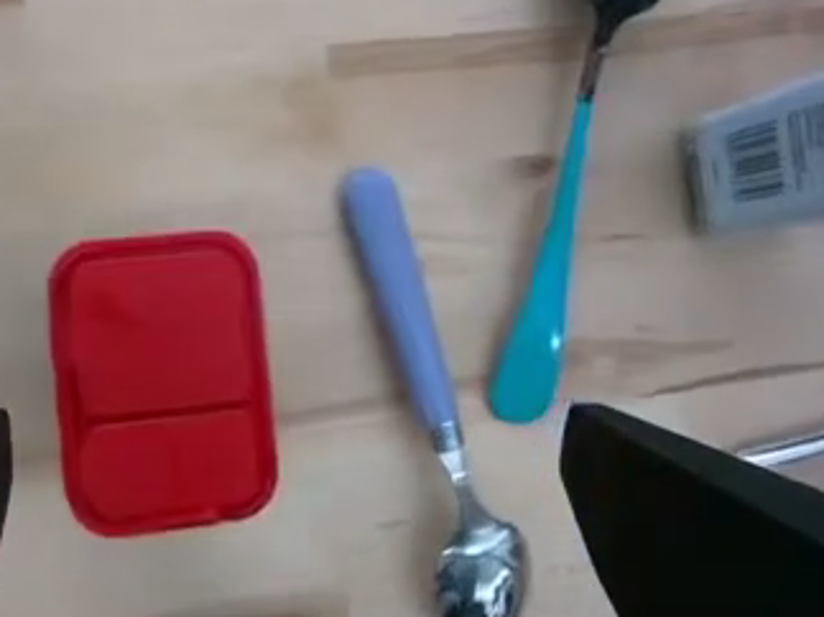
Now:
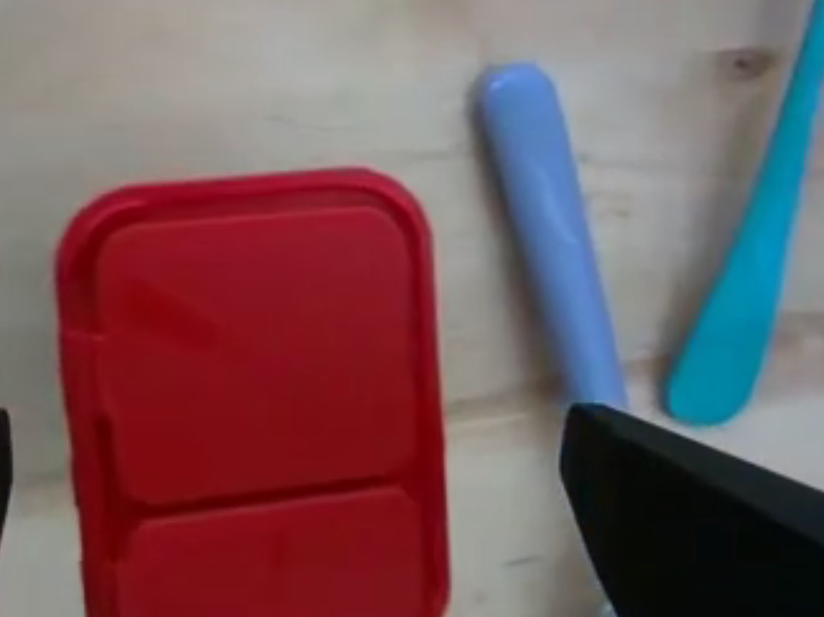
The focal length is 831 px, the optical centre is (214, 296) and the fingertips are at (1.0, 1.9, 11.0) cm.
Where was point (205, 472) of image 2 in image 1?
[130, 398]
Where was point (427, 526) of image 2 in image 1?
[259, 433]
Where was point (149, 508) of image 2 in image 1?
[98, 419]
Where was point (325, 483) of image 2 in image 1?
[198, 405]
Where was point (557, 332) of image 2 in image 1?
[404, 355]
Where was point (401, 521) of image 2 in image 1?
[244, 429]
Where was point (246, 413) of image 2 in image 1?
[152, 365]
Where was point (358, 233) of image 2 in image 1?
[213, 266]
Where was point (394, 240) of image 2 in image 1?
[234, 270]
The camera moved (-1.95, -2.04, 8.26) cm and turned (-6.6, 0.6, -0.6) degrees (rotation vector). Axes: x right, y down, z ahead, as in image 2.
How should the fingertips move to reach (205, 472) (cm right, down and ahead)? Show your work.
In image 1: (130, 398)
Lens distortion: small
Without the rotation = (130, 398) rotated by (6.6, -0.6, 0.6) degrees = (121, 301)
Disparity in y = 301 - 472 = -171 px
Pixels from centre = 301 - 296 = 5 px
Depth = (focal length × move down - pixels from centre × move ahead) / disparity = (831 × (-2.04) - 5 × 8.26) / (-171) = (-1695.24 - 41.3) / (-171) = -1736.54 / (-171) = 10.2 cm
Right of the camera = (x - centre x) × depth / focal length = (205 - 214) × 10.2 / 831 = -0.1 cm
Down from the camera = (y - centre y) × depth / focal length = (472 - 296) × 10.2 / 831 = 2.2 cm
Offset = (right, down, depth) - fingertips = (-0.1, 2.2, 10.2) - (1.0, 1.9, 11.0) = (-1.1, 0.3, -0.8) cm
Would closing now pinch that exact spot? yes
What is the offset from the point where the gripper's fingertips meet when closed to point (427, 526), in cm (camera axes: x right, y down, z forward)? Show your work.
In image 1: (259, 433)
Lens distortion: small
Without the rotation = (259, 433) rotated by (6.6, -0.6, 0.6) degrees = (249, 336)
Disparity in y = 336 - 526 = -190 px
Pixels from centre = 336 - 296 = 40 px
Depth = (focal length × move down - pixels from centre × move ahead) / disparity = (831 × (-2.04) - 40 × 8.26) / (-190) = (-1695.24 - 330.4) / (-190) = -2025.64 / (-190) = 10.7 cm
Right of the camera = (x - centre x) × depth / focal length = (427 - 214) × 10.7 / 831 = 2.7 cm
Down from the camera = (y - centre y) × depth / focal length = (526 - 296) × 10.7 / 831 = 3.0 cm
Offset = (right, down, depth) - fingertips = (2.7, 3.0, 10.7) - (1.0, 1.9, 11.0) = (1.7, 1.1, -0.3) cm
Would closing now pinch that exact spot? yes
